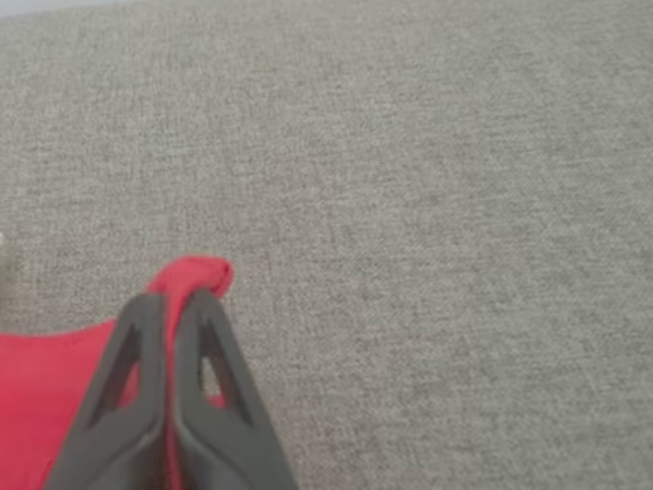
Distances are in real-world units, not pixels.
The point at (63, 119) is how far from the point at (349, 402)?
11.1 cm
If I'm looking through this camera, how far away is the point at (418, 77)?
19.9 cm
i need the depth for the point at (349, 402)
13.0 cm
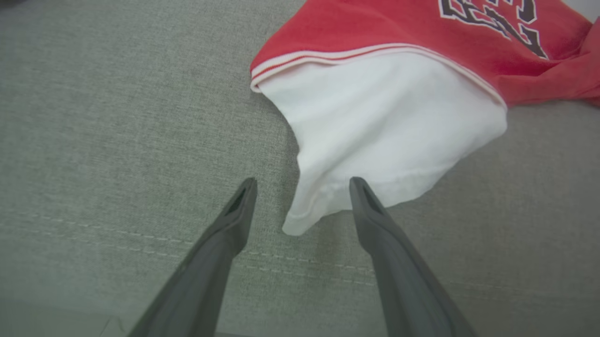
The white sleeve seen at (374, 126) is how far from the point at (151, 247)?
12.6 cm
If I'm looking through this camera, how far away is the white sleeve seen at (374, 126)?
11.6 cm
i need the depth for the point at (106, 188)
11.0 cm
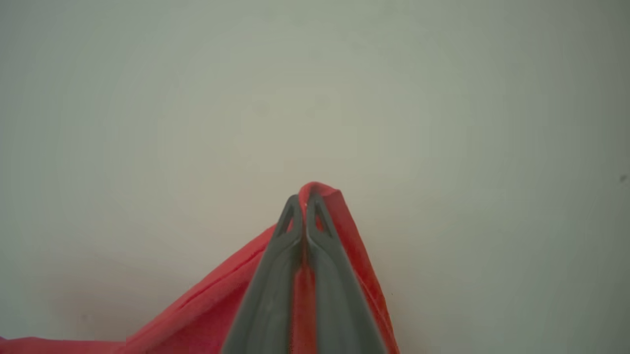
The point at (541, 324) is how far from the wall seen at (442, 123)?
21.7 cm
If I'm looking through this camera, how far away is the point at (257, 219)?
23.1 cm
i need the depth for the wall seen at (442, 123)
21.2 cm
